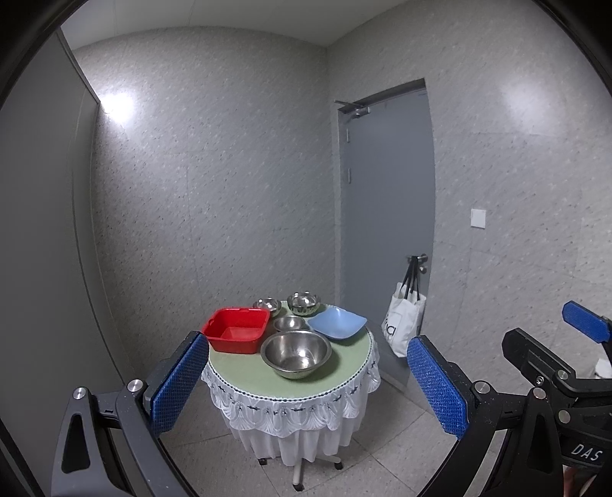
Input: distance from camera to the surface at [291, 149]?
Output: Approximately 5.2 ft
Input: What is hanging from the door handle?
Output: A white bag with black straps
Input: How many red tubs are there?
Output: There is one red tub.
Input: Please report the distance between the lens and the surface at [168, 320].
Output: Approximately 4.9 ft
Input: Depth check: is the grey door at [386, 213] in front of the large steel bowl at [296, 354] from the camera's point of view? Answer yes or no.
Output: No
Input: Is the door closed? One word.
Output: Yes
